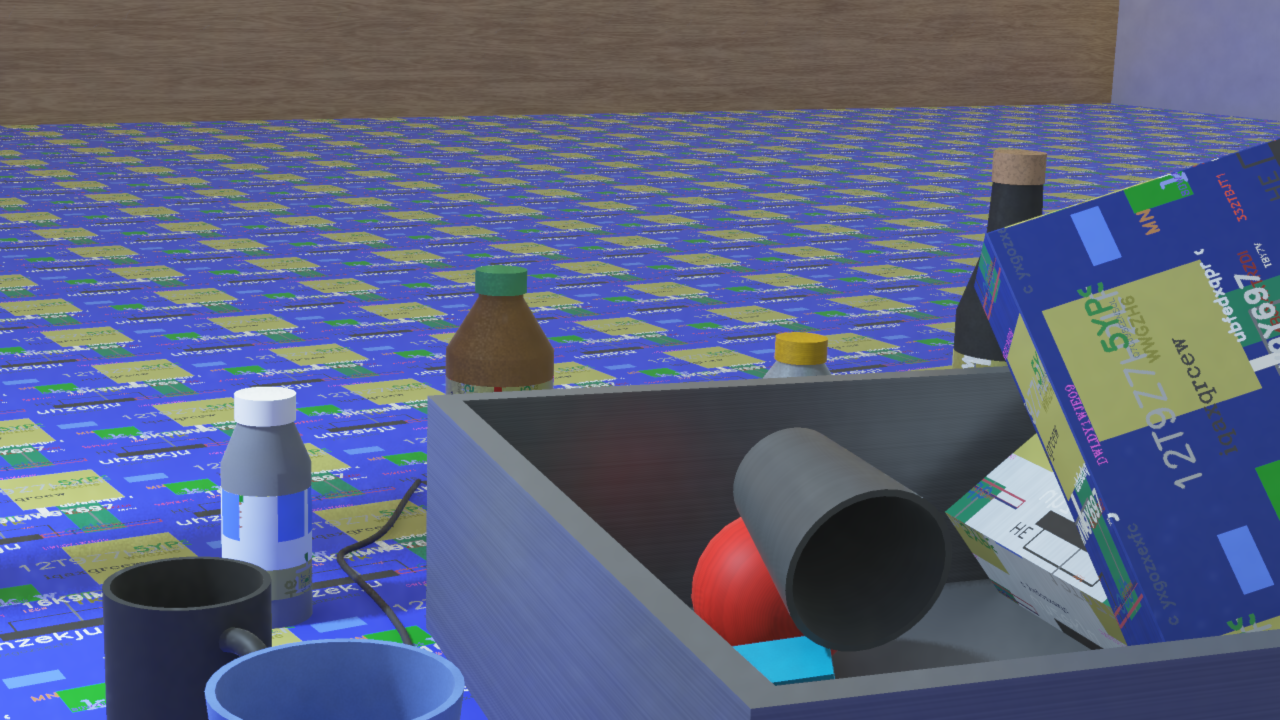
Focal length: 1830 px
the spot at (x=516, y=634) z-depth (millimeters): 761
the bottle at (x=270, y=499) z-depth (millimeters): 898
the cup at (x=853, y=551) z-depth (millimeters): 770
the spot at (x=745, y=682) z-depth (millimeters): 547
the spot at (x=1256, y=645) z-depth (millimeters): 591
